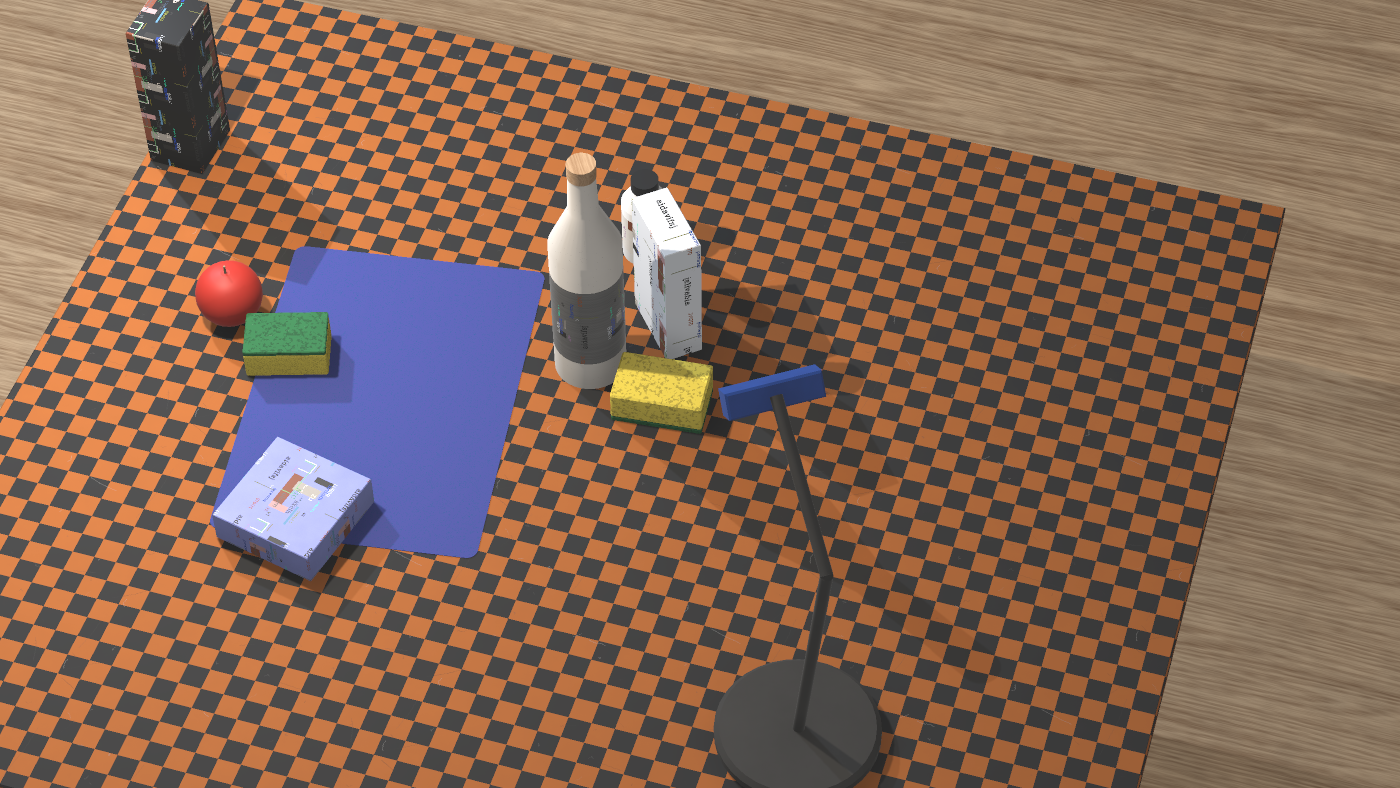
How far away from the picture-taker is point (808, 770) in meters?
3.012

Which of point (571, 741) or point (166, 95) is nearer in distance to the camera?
point (571, 741)

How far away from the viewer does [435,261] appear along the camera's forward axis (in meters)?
3.456

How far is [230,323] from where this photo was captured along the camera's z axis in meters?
3.370

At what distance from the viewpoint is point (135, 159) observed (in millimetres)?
4656

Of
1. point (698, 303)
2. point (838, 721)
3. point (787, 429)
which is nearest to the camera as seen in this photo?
point (787, 429)

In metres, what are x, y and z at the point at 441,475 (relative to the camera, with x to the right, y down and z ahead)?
(-0.266, 0.084, 3.266)

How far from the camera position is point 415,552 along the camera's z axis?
320.3cm

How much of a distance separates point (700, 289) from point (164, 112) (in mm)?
648

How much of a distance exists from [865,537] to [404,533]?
1.531 ft

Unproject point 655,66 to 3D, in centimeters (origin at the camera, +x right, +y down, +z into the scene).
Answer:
(-6.7, -49.2, 477.3)

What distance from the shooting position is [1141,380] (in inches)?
131.60

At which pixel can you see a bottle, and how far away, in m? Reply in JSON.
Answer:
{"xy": [586, 283], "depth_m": 3.212}

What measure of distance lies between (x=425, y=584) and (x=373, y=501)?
0.389ft

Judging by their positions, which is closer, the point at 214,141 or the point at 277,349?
the point at 277,349

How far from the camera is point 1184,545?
3.203 meters

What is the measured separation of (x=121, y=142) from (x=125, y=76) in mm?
138

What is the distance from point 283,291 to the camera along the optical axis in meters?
3.429
